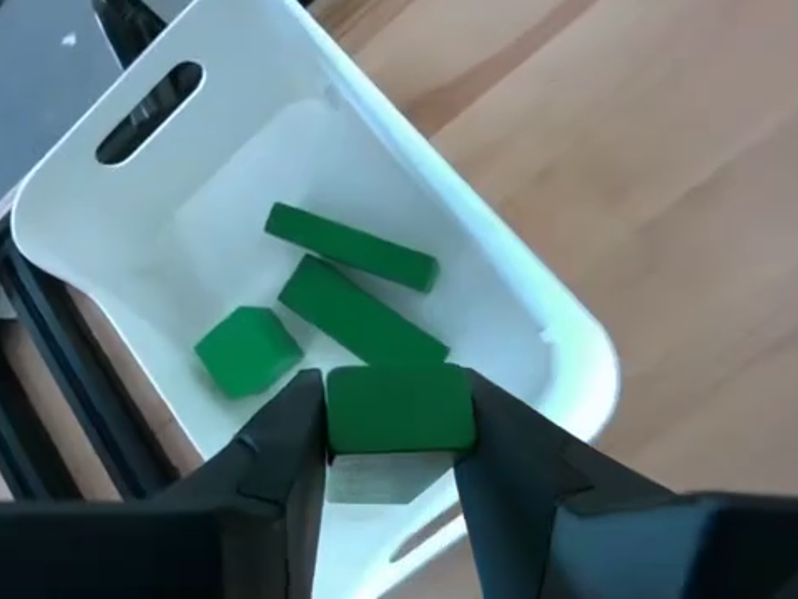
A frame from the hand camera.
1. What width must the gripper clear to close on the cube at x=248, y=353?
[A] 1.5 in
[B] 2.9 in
A
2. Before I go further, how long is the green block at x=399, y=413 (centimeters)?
2.4 cm
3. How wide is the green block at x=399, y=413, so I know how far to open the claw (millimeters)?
14 mm
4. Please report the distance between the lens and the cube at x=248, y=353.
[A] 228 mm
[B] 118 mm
A
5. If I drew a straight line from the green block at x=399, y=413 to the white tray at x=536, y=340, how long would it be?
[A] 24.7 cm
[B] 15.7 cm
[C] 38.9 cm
B
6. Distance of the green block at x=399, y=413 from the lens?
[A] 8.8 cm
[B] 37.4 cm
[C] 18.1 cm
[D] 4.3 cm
A
